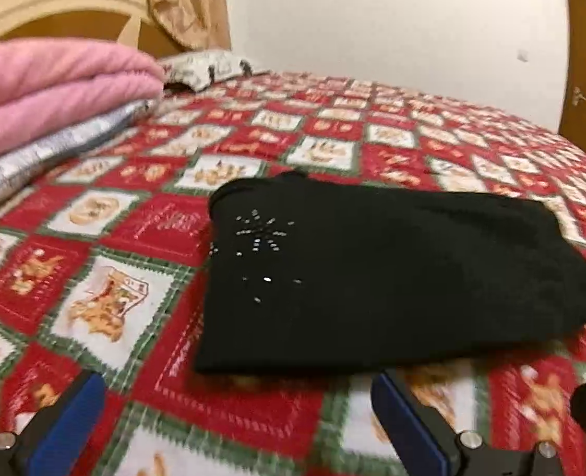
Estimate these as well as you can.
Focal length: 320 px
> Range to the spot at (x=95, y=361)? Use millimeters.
142 millimeters
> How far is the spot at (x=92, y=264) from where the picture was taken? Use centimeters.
20.1 centimeters
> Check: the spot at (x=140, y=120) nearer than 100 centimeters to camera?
yes
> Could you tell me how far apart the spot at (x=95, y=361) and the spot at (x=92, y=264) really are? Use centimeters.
8.7 centimeters
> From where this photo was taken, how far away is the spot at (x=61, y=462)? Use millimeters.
54 millimeters
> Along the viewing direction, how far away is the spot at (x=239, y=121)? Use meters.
0.515 meters
